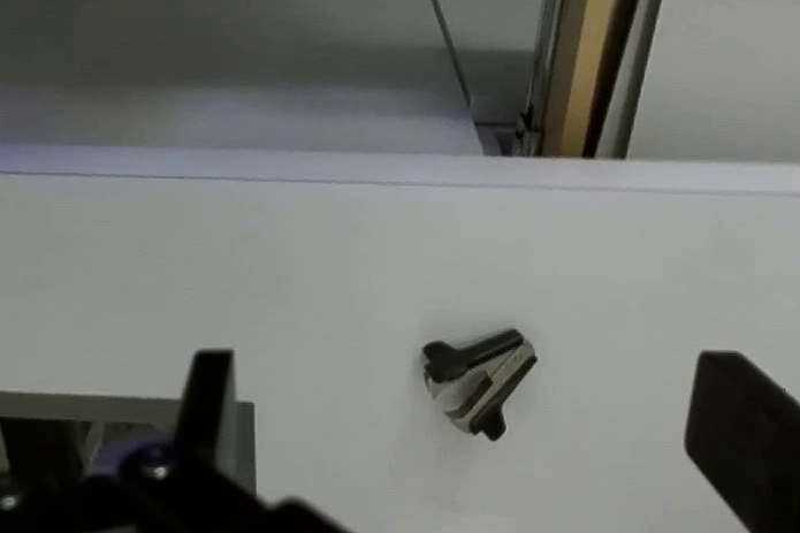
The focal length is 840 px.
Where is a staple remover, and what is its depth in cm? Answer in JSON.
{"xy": [479, 382], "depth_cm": 42.2}
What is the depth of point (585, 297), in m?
0.419
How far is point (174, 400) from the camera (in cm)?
45.9
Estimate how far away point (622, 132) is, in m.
0.444
